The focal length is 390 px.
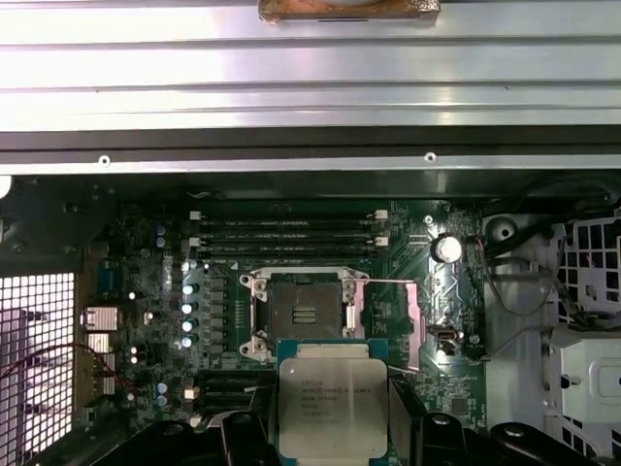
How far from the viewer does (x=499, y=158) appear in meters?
0.159

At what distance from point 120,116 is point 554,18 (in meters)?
0.388

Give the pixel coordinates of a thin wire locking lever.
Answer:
(390, 281)

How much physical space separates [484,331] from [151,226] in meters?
0.279

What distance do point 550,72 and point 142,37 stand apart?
0.359m

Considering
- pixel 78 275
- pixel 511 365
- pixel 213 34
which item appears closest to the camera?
pixel 78 275

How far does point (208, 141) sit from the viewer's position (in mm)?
160

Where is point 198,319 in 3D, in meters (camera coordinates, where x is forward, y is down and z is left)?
(0.306, 0.066, 0.090)

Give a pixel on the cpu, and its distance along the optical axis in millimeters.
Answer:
[329,403], 145 millimeters

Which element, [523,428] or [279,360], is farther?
[279,360]

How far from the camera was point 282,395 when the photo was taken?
146 mm

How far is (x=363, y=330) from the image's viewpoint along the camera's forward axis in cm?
29.2

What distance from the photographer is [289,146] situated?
161mm

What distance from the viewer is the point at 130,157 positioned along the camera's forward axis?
0.162m

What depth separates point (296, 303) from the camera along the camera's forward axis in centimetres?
30.3

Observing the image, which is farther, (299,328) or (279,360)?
(299,328)

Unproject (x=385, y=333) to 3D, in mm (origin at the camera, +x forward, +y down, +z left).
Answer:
(303, 76, -59)

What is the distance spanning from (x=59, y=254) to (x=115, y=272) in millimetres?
68

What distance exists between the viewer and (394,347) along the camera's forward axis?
11.90 inches
